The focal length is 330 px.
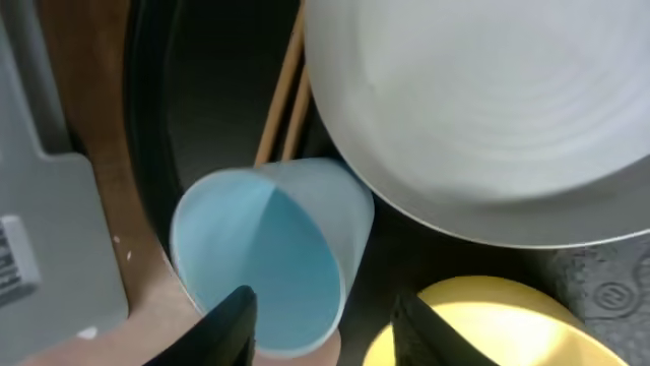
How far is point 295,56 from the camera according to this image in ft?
0.588

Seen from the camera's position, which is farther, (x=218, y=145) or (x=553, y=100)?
(x=218, y=145)

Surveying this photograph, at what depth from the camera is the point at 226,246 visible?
15.4 cm

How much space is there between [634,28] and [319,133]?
0.461 feet

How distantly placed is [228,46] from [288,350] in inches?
6.68

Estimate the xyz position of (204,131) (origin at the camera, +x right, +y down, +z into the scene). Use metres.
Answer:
(-0.079, -0.034, 0.222)

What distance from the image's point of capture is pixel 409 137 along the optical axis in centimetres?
17.0

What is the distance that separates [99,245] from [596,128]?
359 millimetres

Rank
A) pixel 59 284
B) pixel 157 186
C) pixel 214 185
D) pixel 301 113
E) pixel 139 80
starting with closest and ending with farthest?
pixel 214 185, pixel 301 113, pixel 139 80, pixel 157 186, pixel 59 284

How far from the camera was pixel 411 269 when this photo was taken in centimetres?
18.9

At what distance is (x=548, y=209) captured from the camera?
149 mm

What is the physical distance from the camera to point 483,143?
0.515 feet

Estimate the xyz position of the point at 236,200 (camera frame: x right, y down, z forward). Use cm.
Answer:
(-4.0, 0.9, 15.4)

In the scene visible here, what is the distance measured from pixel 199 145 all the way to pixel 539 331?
230mm

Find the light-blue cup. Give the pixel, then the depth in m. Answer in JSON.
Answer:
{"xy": [263, 244], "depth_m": 0.170}

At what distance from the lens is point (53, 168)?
25.8 cm

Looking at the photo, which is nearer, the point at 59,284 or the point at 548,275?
the point at 548,275

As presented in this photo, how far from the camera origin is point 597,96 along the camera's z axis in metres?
0.135
